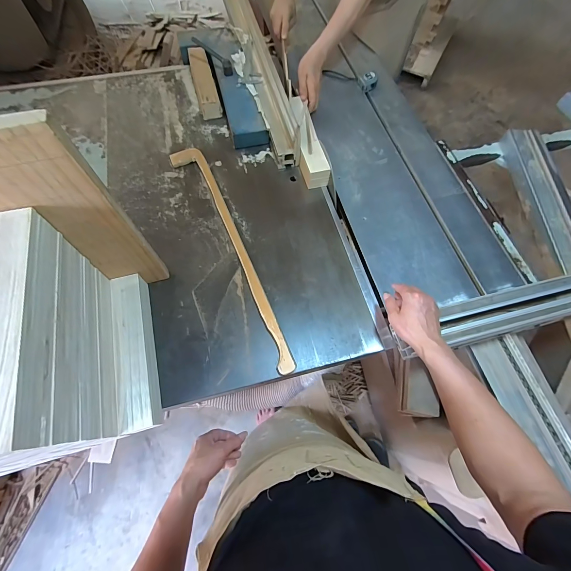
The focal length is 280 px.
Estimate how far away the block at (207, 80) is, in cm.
93.6
